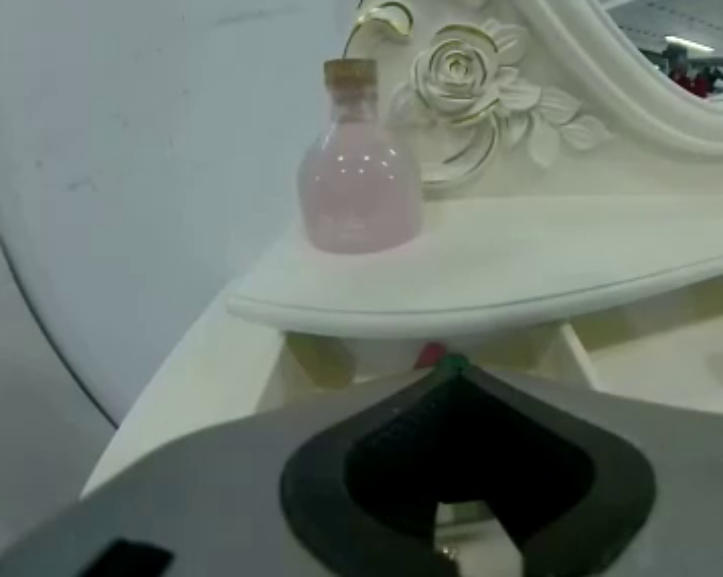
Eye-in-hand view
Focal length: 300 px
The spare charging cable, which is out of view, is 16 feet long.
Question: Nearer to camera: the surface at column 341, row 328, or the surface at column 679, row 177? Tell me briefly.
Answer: It's the surface at column 341, row 328.

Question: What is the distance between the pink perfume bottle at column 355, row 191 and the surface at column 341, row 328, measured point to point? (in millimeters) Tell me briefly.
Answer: Looks like 73 mm.

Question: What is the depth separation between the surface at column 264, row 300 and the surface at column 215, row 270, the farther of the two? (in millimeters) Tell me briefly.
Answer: Something like 204 mm.

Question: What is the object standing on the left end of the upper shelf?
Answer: A pink bottle with a stopper

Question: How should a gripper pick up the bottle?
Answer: Grip it gently around the body and keep it upright, as it may be breakable.

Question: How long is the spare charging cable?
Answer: The spare charging cable is 16 feet long.

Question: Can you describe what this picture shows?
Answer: A gripper is in front of a cream-coloured piece of furniture with carved rose decoration, a shelf holding a pink bottle, and open compartments below.

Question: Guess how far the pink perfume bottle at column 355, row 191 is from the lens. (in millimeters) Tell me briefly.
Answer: That's 159 mm.

